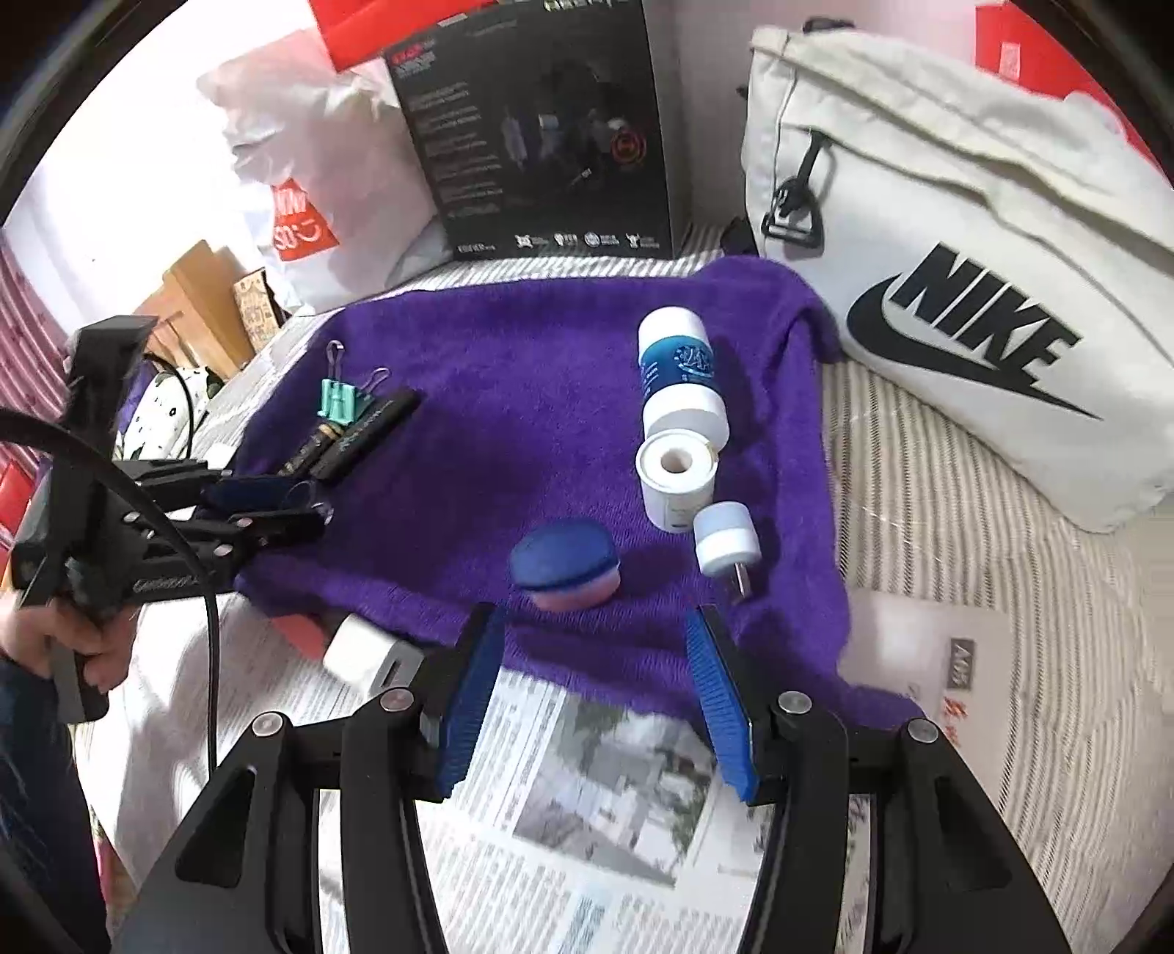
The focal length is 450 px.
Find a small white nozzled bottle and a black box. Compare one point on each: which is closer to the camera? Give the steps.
Small white nozzled bottle: at (723, 547), depth ≈ 15.1 cm
Black box: at (543, 132), depth ≈ 24.8 cm
Comparison: 15.1 < 24.8
Answer: small white nozzled bottle
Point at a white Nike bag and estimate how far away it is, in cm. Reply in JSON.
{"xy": [954, 279], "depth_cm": 13.8}
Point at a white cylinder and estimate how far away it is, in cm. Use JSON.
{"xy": [676, 478], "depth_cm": 16.1}
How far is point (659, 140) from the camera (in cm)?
23.4
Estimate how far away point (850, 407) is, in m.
0.21
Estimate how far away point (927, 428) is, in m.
0.19
